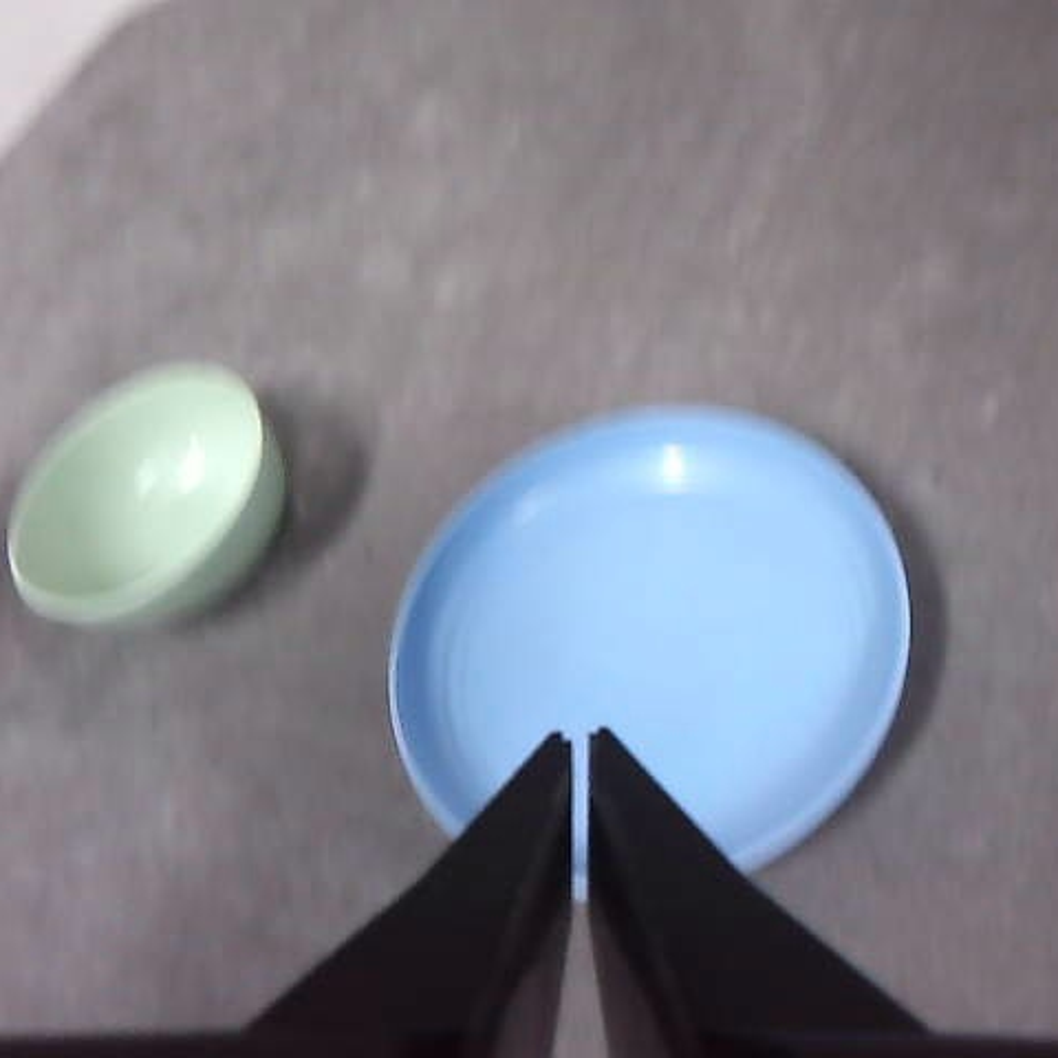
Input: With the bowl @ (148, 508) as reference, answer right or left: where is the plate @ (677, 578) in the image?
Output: right
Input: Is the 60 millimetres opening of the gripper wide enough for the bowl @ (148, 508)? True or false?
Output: false
